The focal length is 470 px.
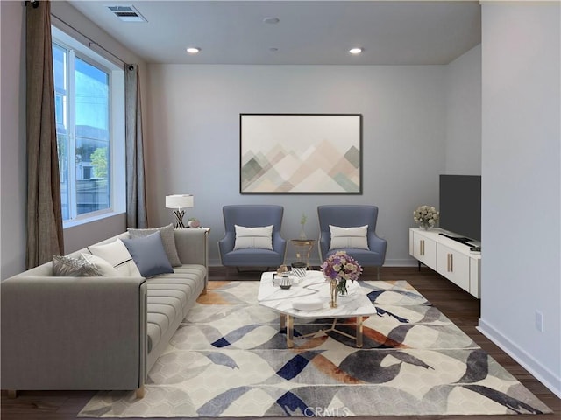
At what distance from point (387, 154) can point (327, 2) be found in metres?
3.00

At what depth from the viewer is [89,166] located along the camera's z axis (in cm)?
529

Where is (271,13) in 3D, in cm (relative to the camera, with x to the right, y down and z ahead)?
(-9, -185, 443)

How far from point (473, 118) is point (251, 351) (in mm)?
4130

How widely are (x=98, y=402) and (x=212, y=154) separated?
444 centimetres

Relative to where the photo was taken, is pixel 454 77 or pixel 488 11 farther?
pixel 454 77

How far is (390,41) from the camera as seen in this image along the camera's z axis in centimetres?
540

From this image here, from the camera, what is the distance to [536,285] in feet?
10.2

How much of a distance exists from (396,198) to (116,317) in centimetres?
492

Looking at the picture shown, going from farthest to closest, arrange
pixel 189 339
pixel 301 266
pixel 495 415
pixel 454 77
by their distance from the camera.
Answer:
1. pixel 454 77
2. pixel 301 266
3. pixel 189 339
4. pixel 495 415

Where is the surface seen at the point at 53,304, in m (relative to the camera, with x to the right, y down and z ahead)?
(-1.28, 0.53, 2.68)

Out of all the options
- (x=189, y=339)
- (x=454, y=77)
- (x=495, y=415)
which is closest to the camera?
(x=495, y=415)

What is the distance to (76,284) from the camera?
2682 mm

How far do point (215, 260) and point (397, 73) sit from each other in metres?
3.71

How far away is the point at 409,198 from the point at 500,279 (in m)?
3.22

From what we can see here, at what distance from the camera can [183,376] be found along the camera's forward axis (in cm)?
306

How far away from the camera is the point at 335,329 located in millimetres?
3963

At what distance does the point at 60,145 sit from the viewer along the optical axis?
459cm

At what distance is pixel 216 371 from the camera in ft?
10.3

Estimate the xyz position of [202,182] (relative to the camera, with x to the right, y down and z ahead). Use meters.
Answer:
(-1.11, -0.39, 6.73)

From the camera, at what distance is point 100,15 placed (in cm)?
450

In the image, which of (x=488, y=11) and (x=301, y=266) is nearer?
(x=488, y=11)

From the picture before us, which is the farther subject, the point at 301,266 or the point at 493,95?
the point at 301,266
